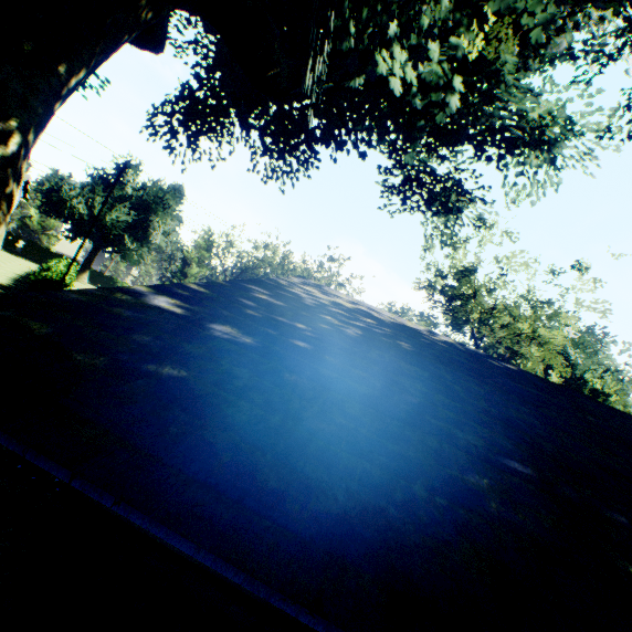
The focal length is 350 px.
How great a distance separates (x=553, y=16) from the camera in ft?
21.2

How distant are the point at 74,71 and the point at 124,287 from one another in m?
8.82

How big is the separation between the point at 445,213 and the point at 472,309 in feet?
26.4

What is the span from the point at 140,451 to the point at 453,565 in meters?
1.41

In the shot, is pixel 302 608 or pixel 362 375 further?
pixel 362 375

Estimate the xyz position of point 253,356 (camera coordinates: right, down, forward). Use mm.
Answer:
(-492, 327, 2827)

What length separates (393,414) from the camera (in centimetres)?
271

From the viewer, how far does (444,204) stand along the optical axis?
76.9 ft

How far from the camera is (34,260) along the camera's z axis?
2766 inches

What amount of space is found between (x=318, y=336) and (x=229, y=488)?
105 inches

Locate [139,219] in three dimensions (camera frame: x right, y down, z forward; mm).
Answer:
(-32167, -17579, 66895)

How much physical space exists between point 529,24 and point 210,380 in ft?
61.6

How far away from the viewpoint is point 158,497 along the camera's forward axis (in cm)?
129

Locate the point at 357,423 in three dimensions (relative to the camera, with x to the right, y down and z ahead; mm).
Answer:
(285, 735, 2363)

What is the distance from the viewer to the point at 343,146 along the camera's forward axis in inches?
661

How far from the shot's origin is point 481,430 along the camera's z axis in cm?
306

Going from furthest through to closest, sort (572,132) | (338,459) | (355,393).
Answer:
(572,132), (355,393), (338,459)

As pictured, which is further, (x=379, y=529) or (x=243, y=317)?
(x=243, y=317)

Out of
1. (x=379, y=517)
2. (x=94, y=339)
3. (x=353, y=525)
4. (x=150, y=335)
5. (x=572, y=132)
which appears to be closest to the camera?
(x=353, y=525)

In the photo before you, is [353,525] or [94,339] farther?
[94,339]

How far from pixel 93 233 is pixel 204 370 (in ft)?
247

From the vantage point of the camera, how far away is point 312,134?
16698 mm

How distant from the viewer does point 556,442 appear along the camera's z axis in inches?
137
